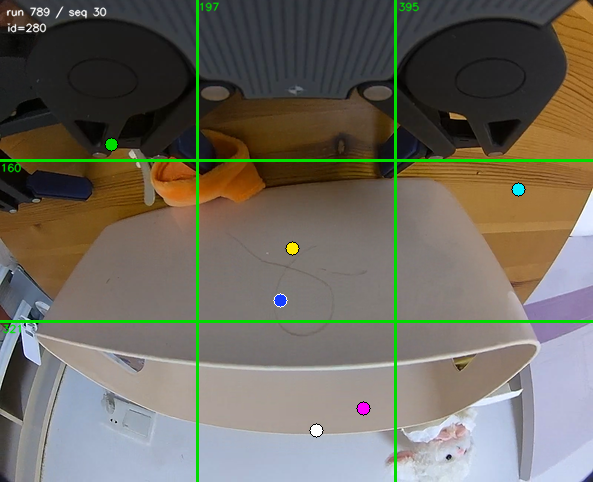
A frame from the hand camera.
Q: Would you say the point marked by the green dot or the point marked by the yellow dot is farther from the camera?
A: point marked by the yellow dot
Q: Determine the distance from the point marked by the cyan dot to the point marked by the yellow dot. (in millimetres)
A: 186
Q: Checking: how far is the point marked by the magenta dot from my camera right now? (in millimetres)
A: 224
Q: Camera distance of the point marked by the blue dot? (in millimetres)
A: 91
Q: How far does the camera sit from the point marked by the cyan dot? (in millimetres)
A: 160
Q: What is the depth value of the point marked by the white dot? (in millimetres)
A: 220
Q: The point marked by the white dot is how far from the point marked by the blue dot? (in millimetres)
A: 210
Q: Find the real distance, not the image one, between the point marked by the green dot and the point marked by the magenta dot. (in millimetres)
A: 276
